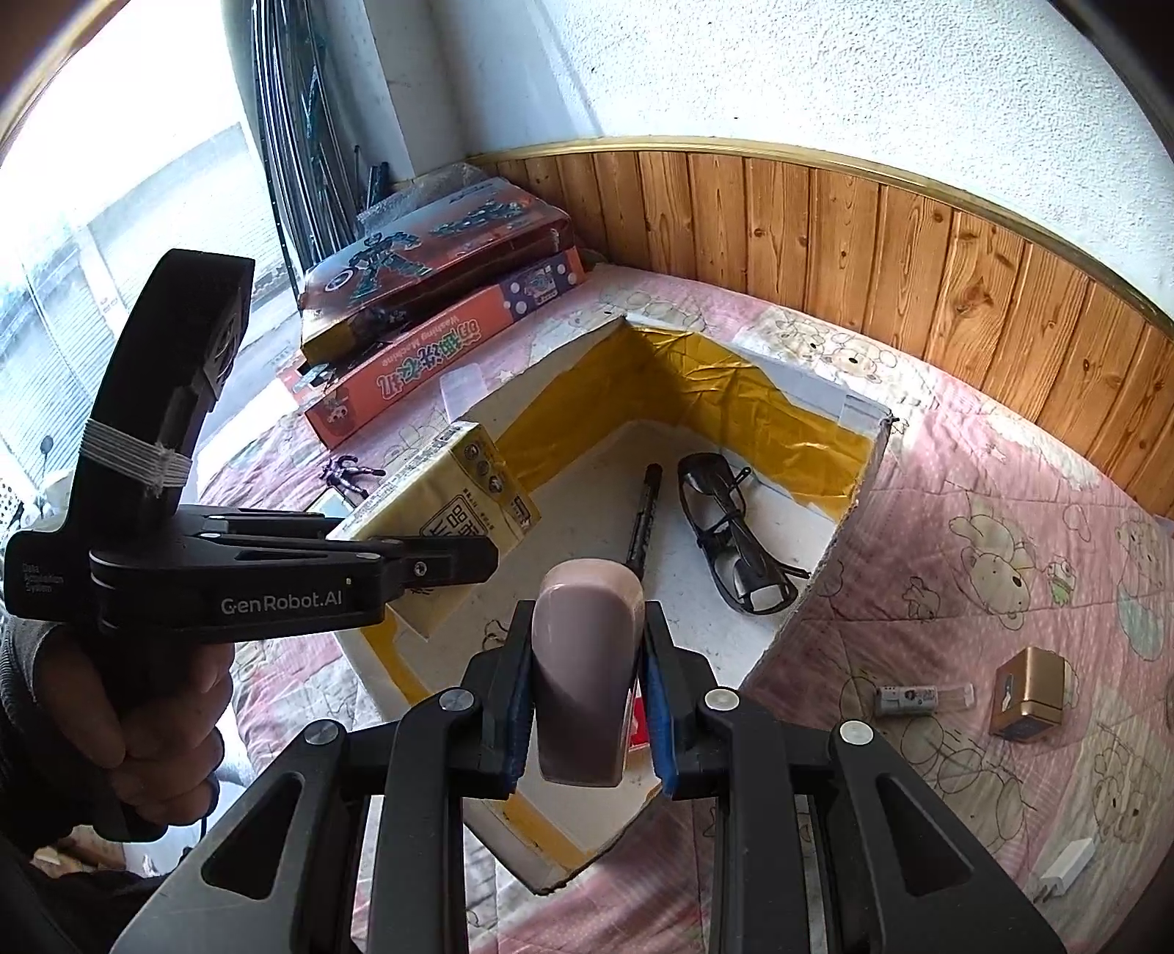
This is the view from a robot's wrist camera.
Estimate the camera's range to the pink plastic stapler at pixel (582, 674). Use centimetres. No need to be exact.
9 centimetres

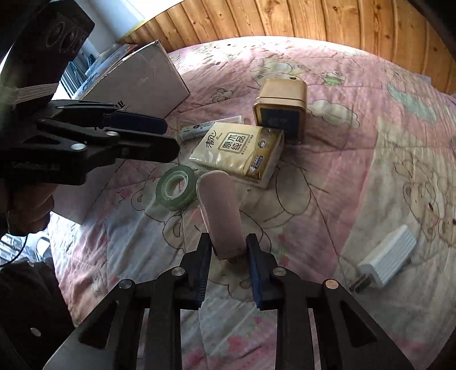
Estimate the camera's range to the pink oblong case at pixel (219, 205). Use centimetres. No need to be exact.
11 centimetres

